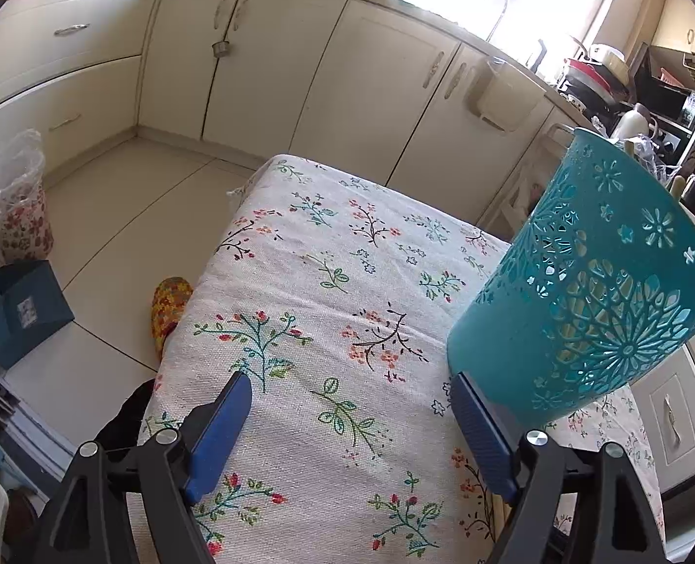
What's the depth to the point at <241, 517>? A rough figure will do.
0.08 metres.
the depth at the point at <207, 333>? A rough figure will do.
0.13 metres.
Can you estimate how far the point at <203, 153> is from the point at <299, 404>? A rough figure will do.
1.22 metres.
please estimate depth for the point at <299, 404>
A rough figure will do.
0.13 metres.
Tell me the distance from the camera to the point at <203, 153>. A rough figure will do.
1.05 metres.
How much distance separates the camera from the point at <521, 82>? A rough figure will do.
0.60 metres.
